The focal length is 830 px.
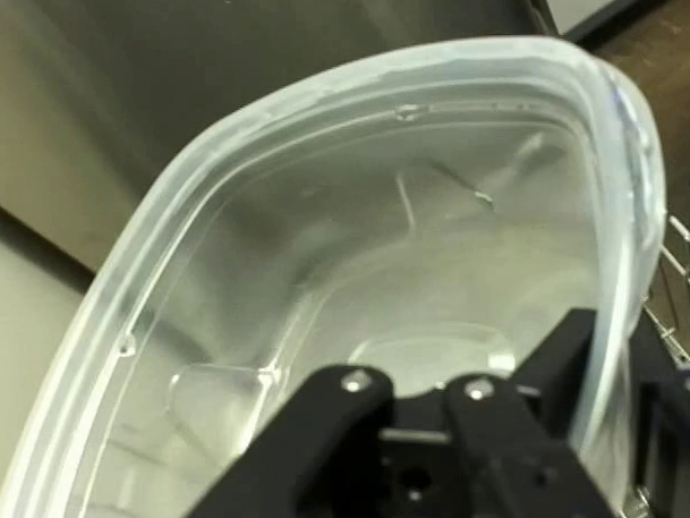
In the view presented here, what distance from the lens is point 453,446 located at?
11.4 centimetres

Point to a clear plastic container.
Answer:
(350, 230)

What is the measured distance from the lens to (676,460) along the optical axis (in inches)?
4.71

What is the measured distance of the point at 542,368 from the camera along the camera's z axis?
0.438 feet

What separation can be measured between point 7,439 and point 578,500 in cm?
93.2

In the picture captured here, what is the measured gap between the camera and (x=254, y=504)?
102 millimetres

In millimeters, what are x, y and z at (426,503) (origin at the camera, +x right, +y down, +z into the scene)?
(11, 32, 106)

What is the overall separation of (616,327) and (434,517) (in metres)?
0.049

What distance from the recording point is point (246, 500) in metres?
0.102

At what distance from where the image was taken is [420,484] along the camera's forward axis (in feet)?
0.341

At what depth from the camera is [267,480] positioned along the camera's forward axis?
0.106 metres

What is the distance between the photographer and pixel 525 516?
89 mm

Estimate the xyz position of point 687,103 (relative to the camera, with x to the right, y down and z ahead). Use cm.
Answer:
(68.3, -31.1, 159.8)
